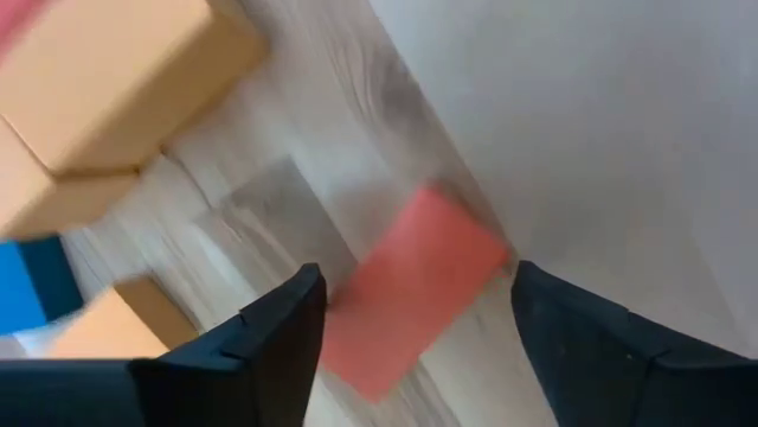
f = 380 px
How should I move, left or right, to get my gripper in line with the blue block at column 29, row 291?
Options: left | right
left
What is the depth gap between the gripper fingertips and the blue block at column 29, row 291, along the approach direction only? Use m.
0.011 meters
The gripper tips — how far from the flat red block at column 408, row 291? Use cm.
0.4 centimeters
